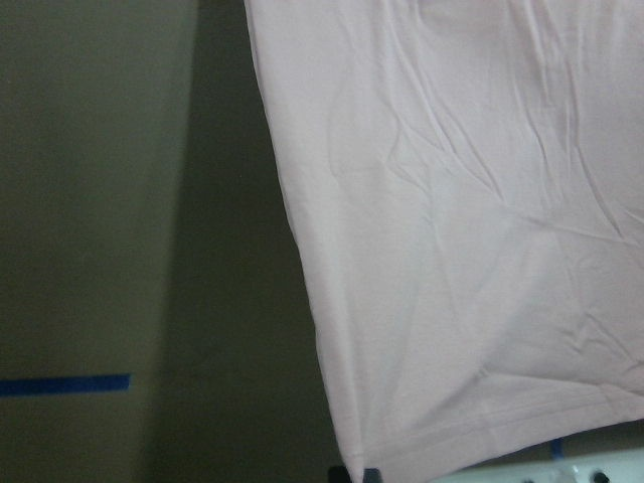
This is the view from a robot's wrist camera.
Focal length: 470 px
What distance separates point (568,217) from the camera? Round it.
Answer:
Looks like 32 centimetres.
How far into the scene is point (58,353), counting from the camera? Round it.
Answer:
It's 26 centimetres away.
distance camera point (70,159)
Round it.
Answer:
It's about 26 centimetres away.
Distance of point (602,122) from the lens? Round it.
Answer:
33 centimetres from the camera.
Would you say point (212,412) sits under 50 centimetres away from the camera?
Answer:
yes
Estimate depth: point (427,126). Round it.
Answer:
29 centimetres, roughly.
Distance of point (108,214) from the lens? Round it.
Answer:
The camera is 26 centimetres from point (108,214).
